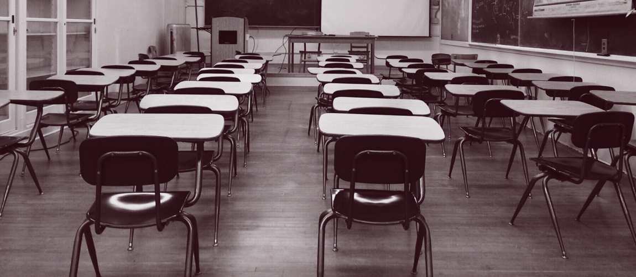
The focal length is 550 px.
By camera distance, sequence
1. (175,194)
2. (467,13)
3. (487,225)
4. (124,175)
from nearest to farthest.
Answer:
(124,175) < (175,194) < (487,225) < (467,13)

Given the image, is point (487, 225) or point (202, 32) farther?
point (202, 32)

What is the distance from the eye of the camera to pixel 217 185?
115 inches

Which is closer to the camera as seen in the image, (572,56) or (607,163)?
(607,163)

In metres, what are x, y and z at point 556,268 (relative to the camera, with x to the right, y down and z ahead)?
(1.14, 0.62, 2.65)

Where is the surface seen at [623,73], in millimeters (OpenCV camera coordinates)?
(2681, -570, 4867)

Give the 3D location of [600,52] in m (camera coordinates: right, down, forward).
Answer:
(2.71, -0.82, 5.32)

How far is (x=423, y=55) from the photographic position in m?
12.7

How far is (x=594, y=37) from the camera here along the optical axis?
548 cm

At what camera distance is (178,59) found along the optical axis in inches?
310

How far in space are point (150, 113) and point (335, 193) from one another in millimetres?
1206

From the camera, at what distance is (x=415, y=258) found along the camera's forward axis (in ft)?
8.38

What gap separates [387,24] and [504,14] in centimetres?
444

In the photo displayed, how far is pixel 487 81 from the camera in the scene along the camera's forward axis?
543 centimetres

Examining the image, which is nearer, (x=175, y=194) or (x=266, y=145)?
(x=175, y=194)

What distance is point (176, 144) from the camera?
2.06 meters

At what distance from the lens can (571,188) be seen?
13.4 feet

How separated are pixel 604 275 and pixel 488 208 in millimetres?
1068

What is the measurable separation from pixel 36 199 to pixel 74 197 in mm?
231

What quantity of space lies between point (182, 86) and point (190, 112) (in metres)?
1.25

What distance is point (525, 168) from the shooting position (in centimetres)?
396

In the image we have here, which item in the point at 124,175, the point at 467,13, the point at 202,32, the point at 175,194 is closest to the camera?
the point at 124,175

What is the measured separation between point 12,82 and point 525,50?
19.9 feet
